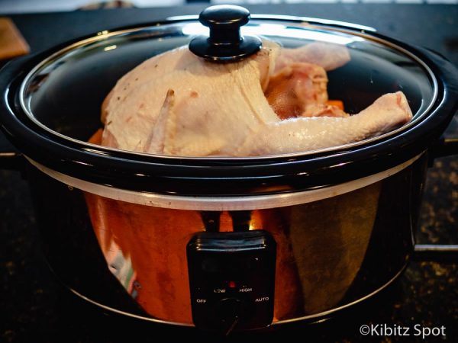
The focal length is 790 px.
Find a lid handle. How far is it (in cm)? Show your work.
Position in the image: (224, 35)
Opposite edges: (189, 43), (257, 37)
Size in the image = sqrt((257 - 189)^2 + (43 - 37)^2) = 68 px
Physical size ≈ 5.1 cm
Distance = focal length * physical size / size in the image = 790 * 5.1 / 68 = 59.2 cm
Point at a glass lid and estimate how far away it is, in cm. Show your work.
Position in the image: (282, 88)
Opposite edges: (19, 94), (434, 85)
Size in the image = sqrt((434 - 19)^2 + (94 - 85)^2) = 415 px
Physical size ≈ 34.2 cm
Distance = focal length * physical size / size in the image = 790 * 34.2 / 415 = 65.1 cm
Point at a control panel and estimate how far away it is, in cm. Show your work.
Position in the image: (232, 280)
Opposite edges: (229, 331), (233, 232)
Size in the image = sqrt((233 - 229)^2 + (331 - 232)^2) = 99 px
Physical size ≈ 6.5 cm
Distance = focal length * physical size / size in the image = 790 * 6.5 / 99 = 51.9 cm
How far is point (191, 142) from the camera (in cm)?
58.6
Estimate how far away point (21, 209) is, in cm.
77.3
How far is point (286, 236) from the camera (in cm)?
52.2
